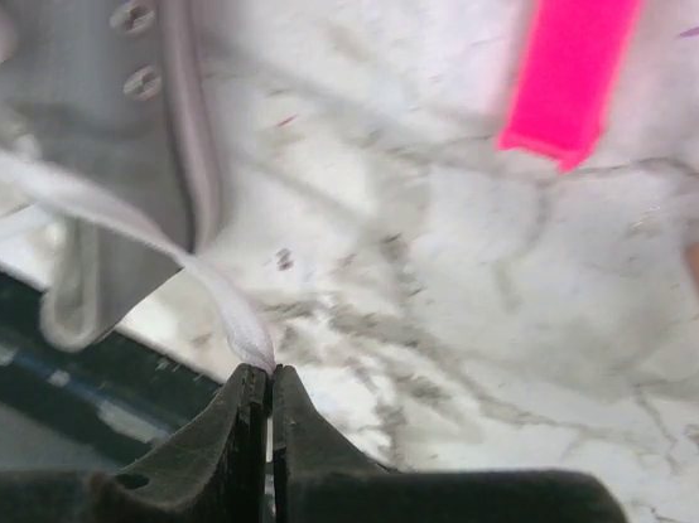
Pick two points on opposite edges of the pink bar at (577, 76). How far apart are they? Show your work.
Actual span ~ 2.4 cm
Opposite edges: (524, 60), (610, 87)
Apparent span = sqrt((610 - 524)**2 + (87 - 60)**2) = 90 px
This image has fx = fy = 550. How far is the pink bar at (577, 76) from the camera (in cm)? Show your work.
Distance = focal length * actual span / apparent span = 550 * 2.4 / 90 = 14.7 cm
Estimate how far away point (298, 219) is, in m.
0.221
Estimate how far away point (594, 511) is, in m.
0.032
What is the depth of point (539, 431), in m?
0.255
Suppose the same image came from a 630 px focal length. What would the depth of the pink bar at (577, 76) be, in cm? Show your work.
Distance = focal length * actual span / apparent span = 630 * 2.4 / 90 = 16.8 cm
